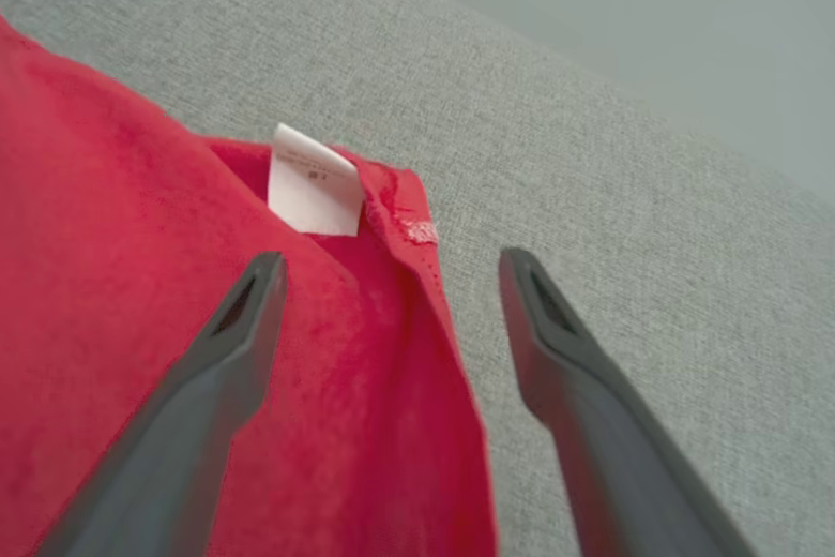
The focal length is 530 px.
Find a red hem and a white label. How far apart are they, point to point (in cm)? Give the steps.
Red hem: pixel (435, 322), depth ≈ 13.5 cm
White label: pixel (314, 181), depth ≈ 13.9 cm
Difference in the image plane ≈ 4.8 cm
Depth difference = 13.9 - 13.5 = 0.4 cm
Total distance = √(difference in the image plane² + depth difference²) = √(4.8² + 0.4²) = 4.8 cm
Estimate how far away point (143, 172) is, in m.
0.134
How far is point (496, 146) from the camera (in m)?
0.197
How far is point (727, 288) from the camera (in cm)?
19.9
